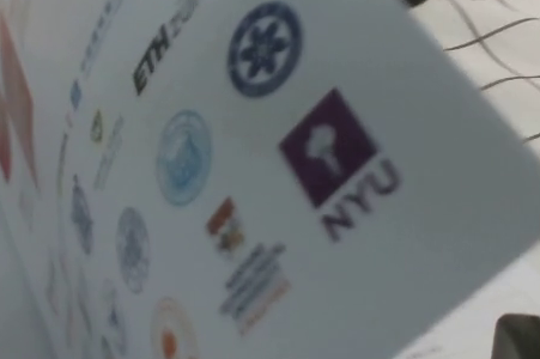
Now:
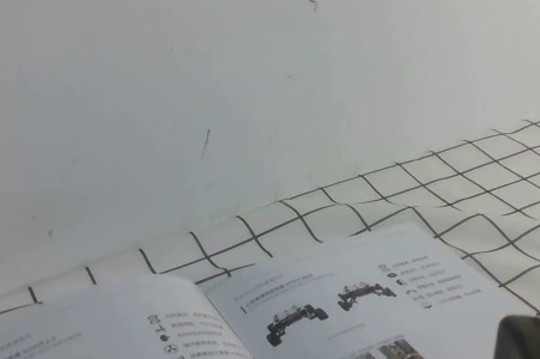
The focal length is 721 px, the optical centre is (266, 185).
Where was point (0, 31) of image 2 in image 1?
out of view
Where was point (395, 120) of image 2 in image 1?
out of view
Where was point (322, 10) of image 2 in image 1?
out of view
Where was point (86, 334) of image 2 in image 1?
out of view
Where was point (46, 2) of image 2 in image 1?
out of view
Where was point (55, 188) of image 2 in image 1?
out of view
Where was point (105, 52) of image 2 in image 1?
out of view
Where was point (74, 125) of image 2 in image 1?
out of view
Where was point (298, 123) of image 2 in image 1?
out of view
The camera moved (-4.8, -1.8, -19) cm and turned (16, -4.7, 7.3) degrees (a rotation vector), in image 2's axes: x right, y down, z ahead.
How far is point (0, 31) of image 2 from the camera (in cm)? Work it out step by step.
Match in image 1: out of view, so can't triangulate
Depth by eye ≈ 50.2 cm
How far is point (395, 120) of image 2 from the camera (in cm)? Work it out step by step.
Match in image 1: out of view, so can't triangulate
Depth by eye ≈ 75.9 cm
